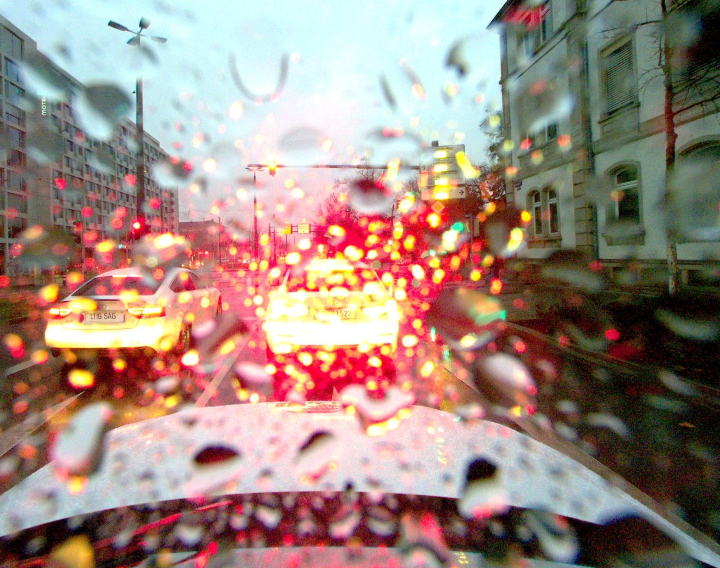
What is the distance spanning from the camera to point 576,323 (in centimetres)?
705

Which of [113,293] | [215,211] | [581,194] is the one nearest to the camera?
[113,293]

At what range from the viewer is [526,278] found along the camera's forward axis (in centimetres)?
1840

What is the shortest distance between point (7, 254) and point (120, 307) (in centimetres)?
6121

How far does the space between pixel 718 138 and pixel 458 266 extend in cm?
2745

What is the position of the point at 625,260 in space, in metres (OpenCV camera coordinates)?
(7.83, -0.78, 13.29)

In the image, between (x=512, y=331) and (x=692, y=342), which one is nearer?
(x=692, y=342)

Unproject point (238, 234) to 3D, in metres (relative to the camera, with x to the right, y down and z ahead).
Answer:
(-15.41, -6.14, 47.00)

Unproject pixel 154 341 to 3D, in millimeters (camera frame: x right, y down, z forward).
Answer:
(-2742, 759, 4946)

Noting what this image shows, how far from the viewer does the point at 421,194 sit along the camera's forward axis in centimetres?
1668

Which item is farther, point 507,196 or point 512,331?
point 507,196

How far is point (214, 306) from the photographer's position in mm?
7883

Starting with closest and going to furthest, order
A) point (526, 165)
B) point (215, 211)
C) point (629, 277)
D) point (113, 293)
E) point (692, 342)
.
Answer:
point (113, 293) < point (692, 342) < point (629, 277) < point (526, 165) < point (215, 211)

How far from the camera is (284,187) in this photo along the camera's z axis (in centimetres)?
6637

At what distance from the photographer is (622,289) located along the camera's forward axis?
13.4 metres

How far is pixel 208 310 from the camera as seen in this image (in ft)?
24.2

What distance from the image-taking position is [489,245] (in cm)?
1670

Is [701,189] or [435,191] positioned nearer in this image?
[701,189]

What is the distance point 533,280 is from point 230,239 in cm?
3758

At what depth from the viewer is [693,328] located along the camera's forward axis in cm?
585

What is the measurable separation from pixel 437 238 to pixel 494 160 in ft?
198

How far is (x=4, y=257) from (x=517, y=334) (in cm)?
6301

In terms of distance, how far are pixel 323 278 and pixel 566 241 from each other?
13.4 metres
